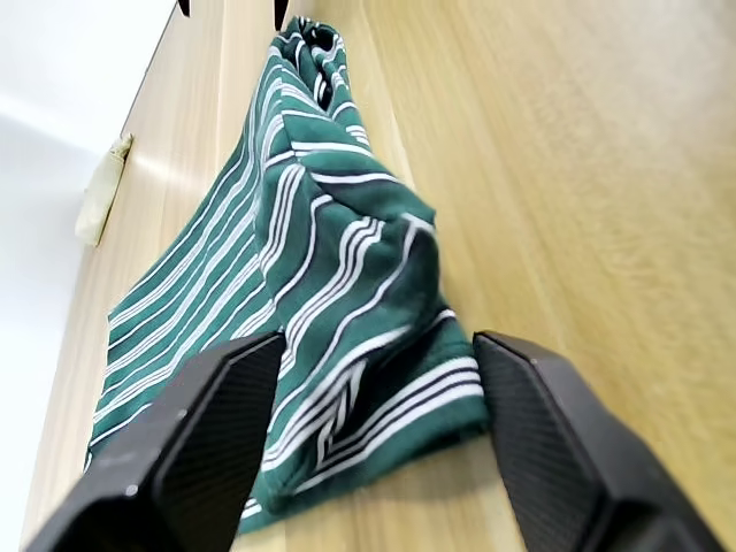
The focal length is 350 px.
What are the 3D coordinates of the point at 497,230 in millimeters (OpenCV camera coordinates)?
(41, -22, 114)

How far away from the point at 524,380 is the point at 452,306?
0.051 metres

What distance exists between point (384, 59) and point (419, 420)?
176mm

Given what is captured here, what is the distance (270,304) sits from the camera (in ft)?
0.570

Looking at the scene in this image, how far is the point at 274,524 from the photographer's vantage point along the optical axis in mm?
146

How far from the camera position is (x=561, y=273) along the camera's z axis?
0.099 meters

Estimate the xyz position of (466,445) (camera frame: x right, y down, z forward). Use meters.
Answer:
(0.028, 0.043, 0.102)

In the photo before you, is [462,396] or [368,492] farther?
[368,492]

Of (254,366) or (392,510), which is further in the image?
(392,510)

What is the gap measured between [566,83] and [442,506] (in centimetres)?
13.7

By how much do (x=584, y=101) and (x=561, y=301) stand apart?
0.205ft

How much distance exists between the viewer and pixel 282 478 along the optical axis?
0.403 ft

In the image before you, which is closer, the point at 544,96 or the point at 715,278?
the point at 715,278

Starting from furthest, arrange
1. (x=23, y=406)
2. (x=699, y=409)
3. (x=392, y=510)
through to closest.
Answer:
(x=23, y=406)
(x=392, y=510)
(x=699, y=409)

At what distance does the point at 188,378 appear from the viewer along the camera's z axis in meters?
0.069

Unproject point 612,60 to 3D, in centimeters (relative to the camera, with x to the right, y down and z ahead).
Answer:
(7.2, -7.1, 10.3)

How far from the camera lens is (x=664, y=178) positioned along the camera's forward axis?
88 millimetres

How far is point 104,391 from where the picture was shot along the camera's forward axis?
31.6cm

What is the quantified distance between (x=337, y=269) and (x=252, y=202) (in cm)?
12.9

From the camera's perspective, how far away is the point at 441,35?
0.508 feet

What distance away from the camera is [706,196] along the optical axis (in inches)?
3.22

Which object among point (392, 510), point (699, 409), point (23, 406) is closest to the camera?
point (699, 409)

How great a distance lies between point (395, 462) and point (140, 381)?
0.838 feet
